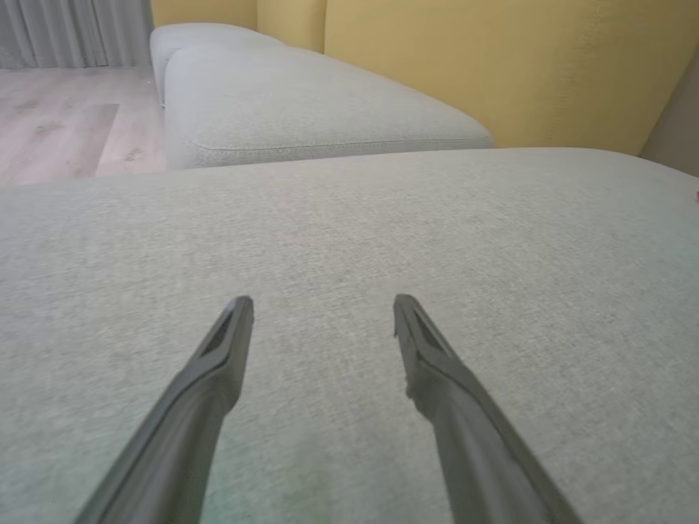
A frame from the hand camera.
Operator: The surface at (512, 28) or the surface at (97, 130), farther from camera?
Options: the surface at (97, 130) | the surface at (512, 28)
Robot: the surface at (97, 130)
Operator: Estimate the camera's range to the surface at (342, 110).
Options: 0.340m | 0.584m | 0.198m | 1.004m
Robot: 0.584m
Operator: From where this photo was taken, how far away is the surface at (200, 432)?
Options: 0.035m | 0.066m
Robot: 0.066m
